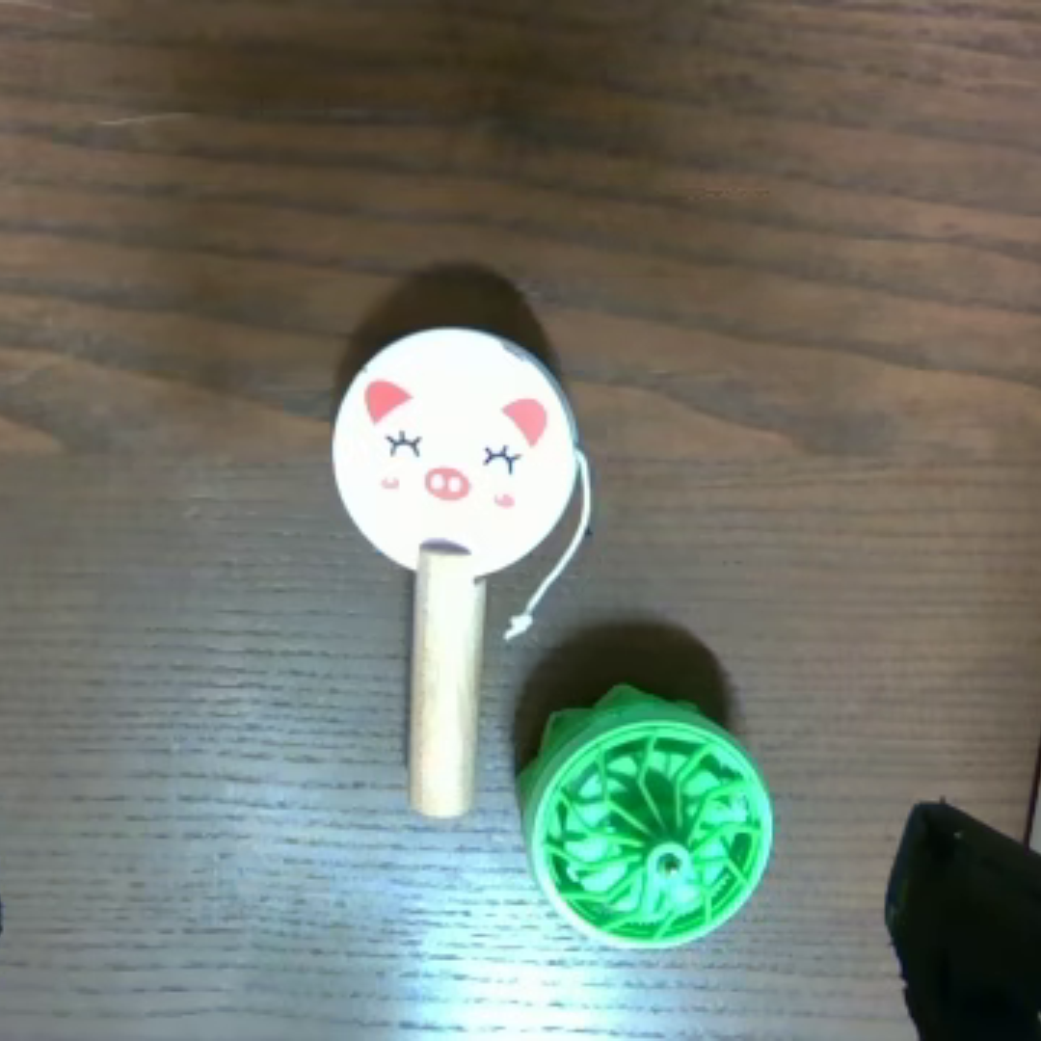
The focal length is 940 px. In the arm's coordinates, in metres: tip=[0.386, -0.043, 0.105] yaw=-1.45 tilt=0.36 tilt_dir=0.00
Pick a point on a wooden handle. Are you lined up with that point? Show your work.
Wooden handle: pixel (452, 591)
Spot straight below the gripper: (400, 620)
Offset right in the image ~ 0.010 m
Offset up in the image ~ 0.010 m
Image right, in the arm's axes = (cos(yaw), sin(yaw)) = (cos(-1.45), sin(-1.45)) = (0.121, -0.993)
Image up, in the arm's axes = (-sin(yaw), cos(yaw)) = (0.993, 0.121)
Move = offset right * image right + offset up * image up = 0.010 * (0.121, -0.993) + 0.010 * (0.993, 0.121) = (0.011, -0.009) m
New position = tip + move = (0.386, -0.043) + (0.011, -0.009) = (0.397, -0.052) m
Length of the move = sqrt(0.011**2 + (-0.009)**2) = 0.014 m
Lined up (within 0.02 m)? 0.014 < 0.02, so yes
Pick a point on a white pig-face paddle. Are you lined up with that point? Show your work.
White pig-face paddle: pixel (458, 458)
Spot straight below the gripper: (400, 620)
Offset right in the image ~ 0.011 m
Offset up in the image ~ 0.037 m
Image right, in the arm's axes = (cos(yaw), sin(yaw)) = (cos(-1.45), sin(-1.45)) = (0.121, -0.993)
Image up, in the arm's axes = (-sin(yaw), cos(yaw)) = (0.993, 0.121)
Move = offset right * image right + offset up * image up = 0.011 * (0.121, -0.993) + 0.037 * (0.993, 0.121) = (0.038, -0.006) m
New position = tip + move = (0.386, -0.043) + (0.038, -0.006) = (0.424, -0.049) m
Length of the move = sqrt(0.038**2 + (-0.006)**2) = 0.038 m
Lined up (within 0.02 m)? 0.038 >= 0.02, so no
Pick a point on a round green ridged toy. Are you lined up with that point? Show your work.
Round green ridged toy: pixel (643, 796)
Spot straight below the gripper: (400, 620)
Offset right in the image ~ 0.049 m
Offset up in the image ~ -0.031 m
Image right, in the arm's axes = (cos(yaw), sin(yaw)) = (cos(-1.45), sin(-1.45)) = (0.121, -0.993)
Image up, in the arm's axes = (-sin(yaw), cos(yaw)) = (0.993, 0.121)
Move = offset right * image right + offset up * image up = 0.049 * (0.121, -0.993) + (-0.031) * (0.993, 0.121) = (-0.025, -0.052) m
New position = tip + move = (0.386, -0.043) + (-0.025, -0.052) = (0.361, -0.095) m
Length of the move = sqrt((-0.025)**2 + (-0.052)**2) = 0.058 m
Lined up (within 0.02 m)? 0.058 >= 0.02, so no
